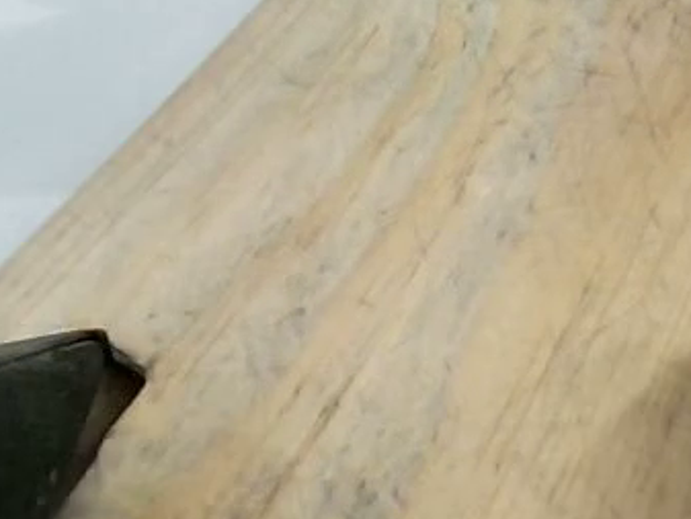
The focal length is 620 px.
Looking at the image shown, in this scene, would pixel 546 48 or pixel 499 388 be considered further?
pixel 546 48

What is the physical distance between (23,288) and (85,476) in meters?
0.033

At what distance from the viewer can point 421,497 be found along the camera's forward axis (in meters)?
0.078

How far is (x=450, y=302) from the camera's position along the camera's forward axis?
92mm

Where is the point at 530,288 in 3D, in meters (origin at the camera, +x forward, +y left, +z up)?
(0.093, -0.028, -0.004)

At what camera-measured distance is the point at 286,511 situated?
0.257ft

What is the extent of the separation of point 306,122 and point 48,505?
69mm

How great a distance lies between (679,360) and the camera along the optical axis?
0.288 ft

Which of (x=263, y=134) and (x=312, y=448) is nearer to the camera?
(x=312, y=448)

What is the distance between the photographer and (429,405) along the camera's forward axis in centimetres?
8.4

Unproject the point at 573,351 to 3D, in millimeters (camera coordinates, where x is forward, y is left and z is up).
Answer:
(89, -34, -14)

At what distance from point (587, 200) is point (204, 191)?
2.46 inches

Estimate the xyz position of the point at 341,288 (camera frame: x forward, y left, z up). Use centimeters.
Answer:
(9.4, 0.1, -0.4)

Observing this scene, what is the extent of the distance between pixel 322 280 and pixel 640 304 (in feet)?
0.161

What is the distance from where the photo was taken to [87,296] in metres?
0.099

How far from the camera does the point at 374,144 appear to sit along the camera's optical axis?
106 millimetres

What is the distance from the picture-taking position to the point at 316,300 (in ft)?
0.306

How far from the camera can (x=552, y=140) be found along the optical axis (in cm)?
10.4
